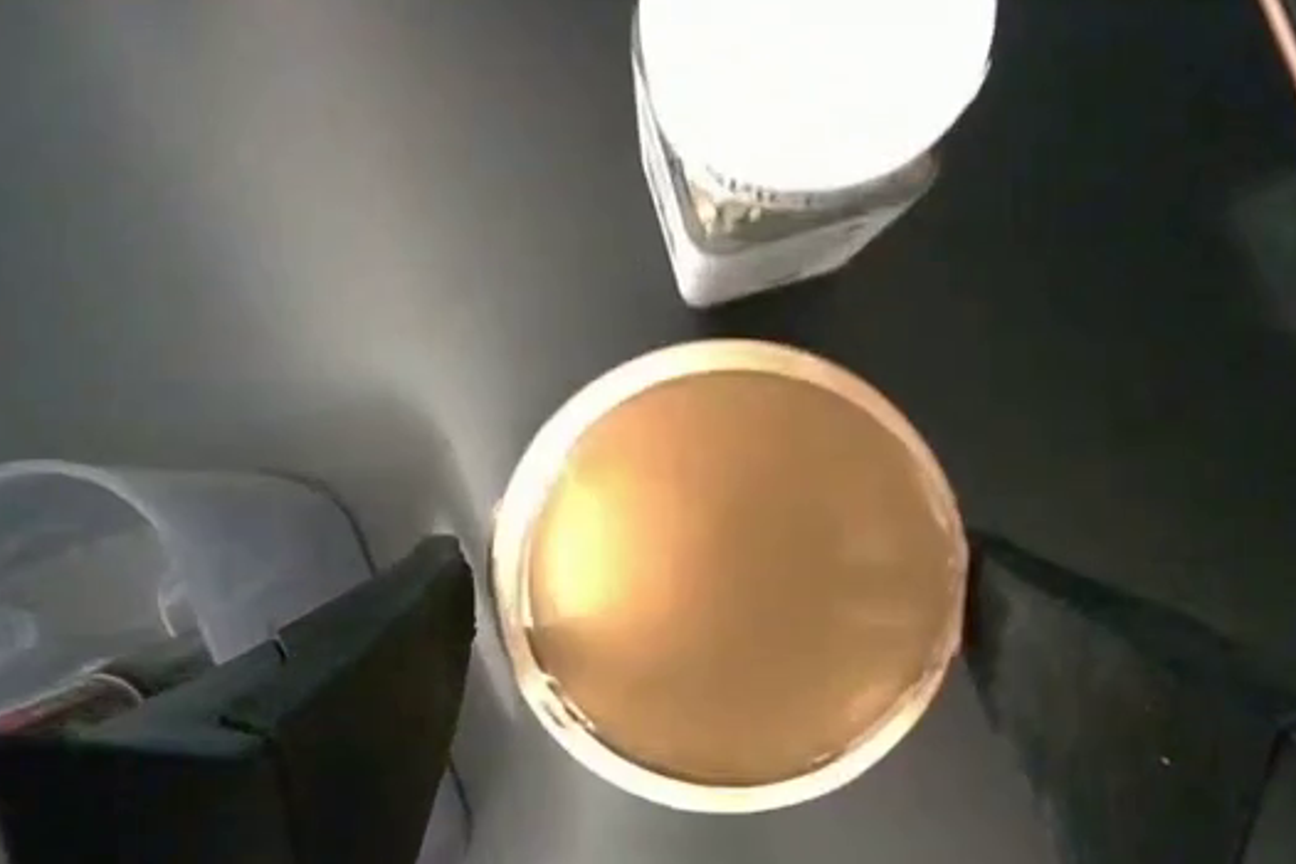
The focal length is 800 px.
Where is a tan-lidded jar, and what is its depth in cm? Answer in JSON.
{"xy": [731, 566], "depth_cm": 9.8}
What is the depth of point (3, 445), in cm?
21.8
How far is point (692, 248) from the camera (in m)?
0.159
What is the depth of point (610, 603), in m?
0.099
